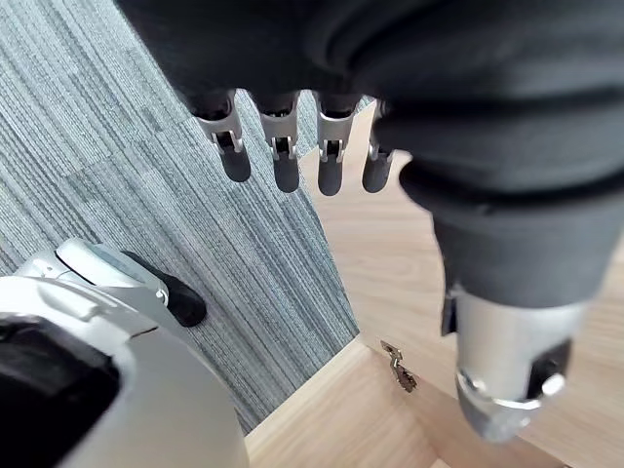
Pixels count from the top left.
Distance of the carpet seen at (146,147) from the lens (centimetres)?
53.1 centimetres
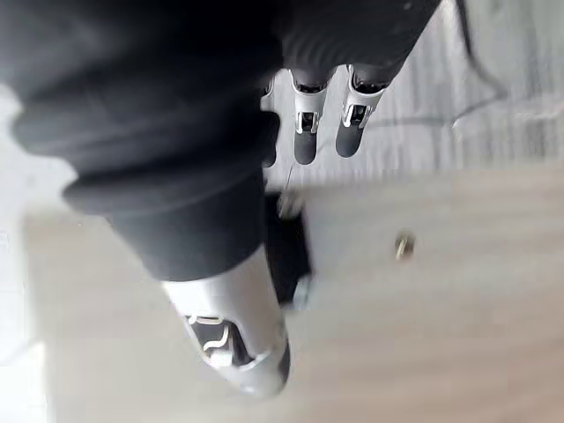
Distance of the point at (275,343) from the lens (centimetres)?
8.2 centimetres
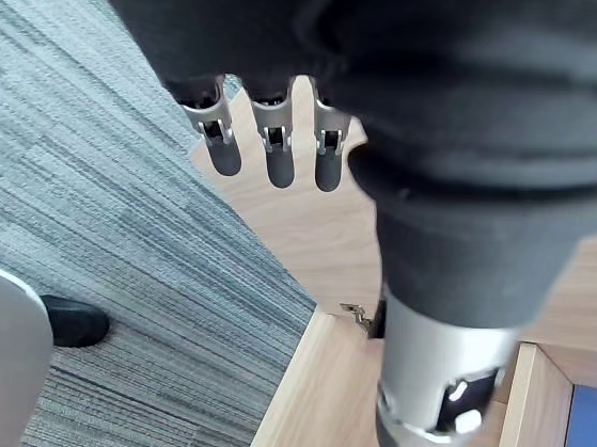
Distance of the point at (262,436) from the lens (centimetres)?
61.9 centimetres
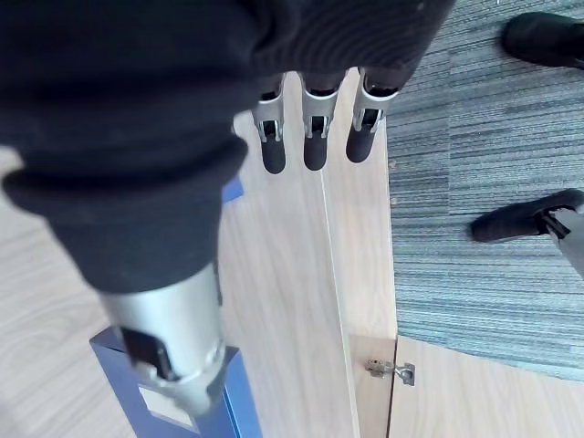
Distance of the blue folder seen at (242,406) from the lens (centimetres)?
31.5 centimetres
